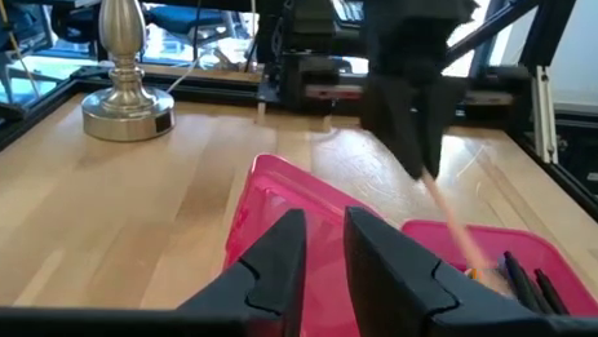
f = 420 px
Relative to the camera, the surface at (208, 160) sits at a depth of 21.1 inches.
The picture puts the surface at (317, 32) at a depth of 24.6 inches.
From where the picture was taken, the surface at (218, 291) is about 2.5 inches away.
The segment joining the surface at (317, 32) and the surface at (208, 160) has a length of 10.1 inches.
